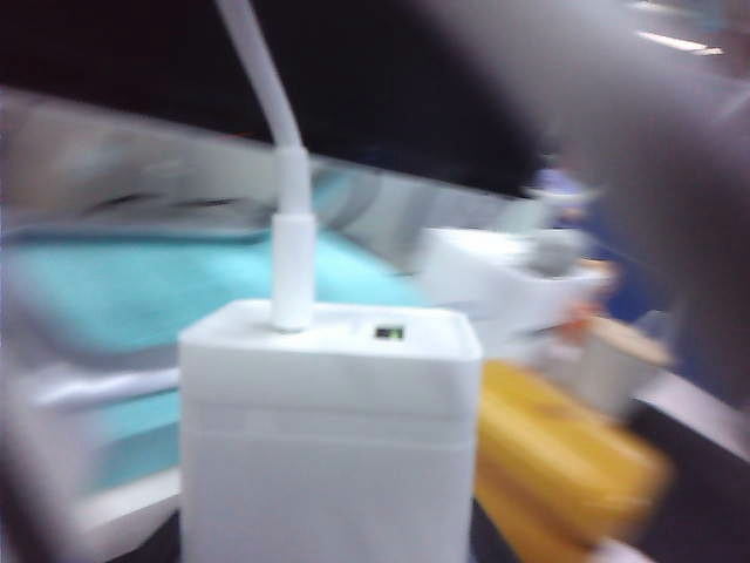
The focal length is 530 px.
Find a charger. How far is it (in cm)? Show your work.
Pixel: (327, 435)
Edge pixels: (182, 431), (474, 431)
Size in pixels = 474 - 182 = 292 px
Physical size ~ 4.0 cm
Distance = focal length * physical size / size in pixels = 530 * 4.0 / 292 = 7.3 cm
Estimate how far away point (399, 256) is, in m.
0.63
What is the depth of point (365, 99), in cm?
26.9
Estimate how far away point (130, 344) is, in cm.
21.1
